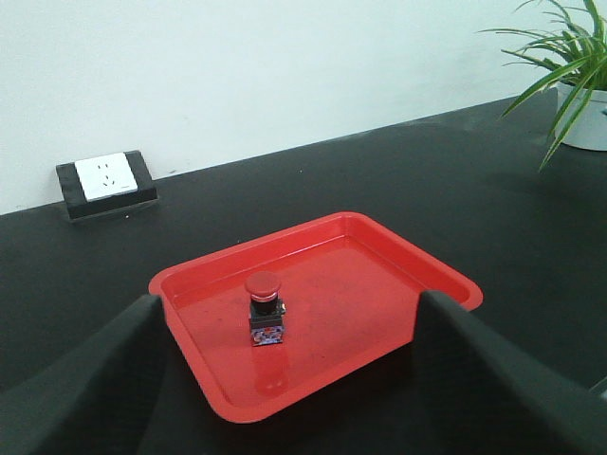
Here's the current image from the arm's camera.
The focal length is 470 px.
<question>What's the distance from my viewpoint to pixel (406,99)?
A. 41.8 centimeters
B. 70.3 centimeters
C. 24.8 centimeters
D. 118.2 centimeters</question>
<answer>D</answer>
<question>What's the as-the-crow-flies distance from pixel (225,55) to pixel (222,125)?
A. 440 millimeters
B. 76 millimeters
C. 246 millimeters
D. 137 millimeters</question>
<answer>D</answer>
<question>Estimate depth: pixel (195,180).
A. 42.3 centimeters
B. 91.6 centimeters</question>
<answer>B</answer>
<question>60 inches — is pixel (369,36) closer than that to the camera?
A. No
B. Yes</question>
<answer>B</answer>
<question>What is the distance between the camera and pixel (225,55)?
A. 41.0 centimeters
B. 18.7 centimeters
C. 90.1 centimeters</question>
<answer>C</answer>
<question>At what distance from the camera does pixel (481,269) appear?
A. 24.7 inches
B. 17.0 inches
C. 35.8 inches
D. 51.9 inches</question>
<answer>A</answer>
